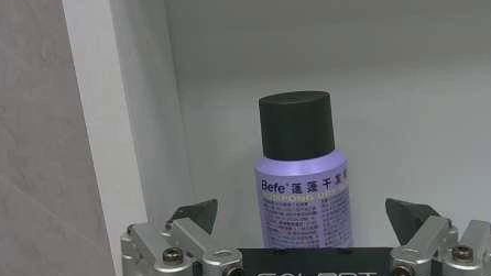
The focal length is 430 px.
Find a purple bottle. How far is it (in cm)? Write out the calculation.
Position in the image: (302, 170)
Edges: (255, 173), (345, 167)
Span in pixels = √((345 − 255)² + (173 − 167)²) = 90 px
Actual span ≈ 4.2 cm
Distance = focal length × actual span ÷ span in pixels = 430 × 4.2 ÷ 90 = 20.1 cm
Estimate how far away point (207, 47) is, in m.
0.252
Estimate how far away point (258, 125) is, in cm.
26.2
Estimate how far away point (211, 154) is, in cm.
26.4
